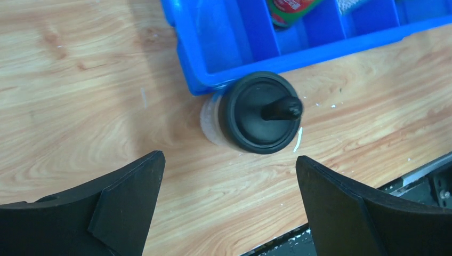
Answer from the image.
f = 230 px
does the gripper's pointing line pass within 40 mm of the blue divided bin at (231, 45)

yes

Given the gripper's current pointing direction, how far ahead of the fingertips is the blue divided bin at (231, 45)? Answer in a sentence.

The axial distance from the jaws to the blue divided bin at (231, 45) is 170 mm.

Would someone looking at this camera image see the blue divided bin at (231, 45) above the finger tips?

Yes.

